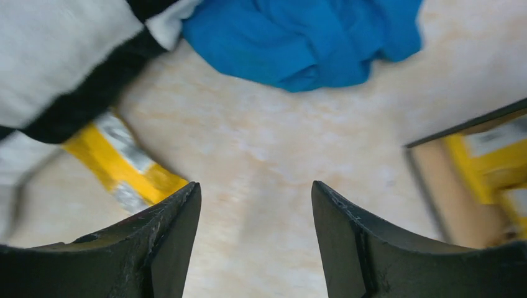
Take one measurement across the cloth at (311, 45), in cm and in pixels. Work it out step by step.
Actual size: about 23.2 cm
Edge pixels: (192, 45), (421, 45)
Size in pixels = 421 - 192 = 229 px
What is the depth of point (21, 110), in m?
0.214
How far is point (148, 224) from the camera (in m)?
0.086
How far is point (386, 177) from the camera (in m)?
0.268
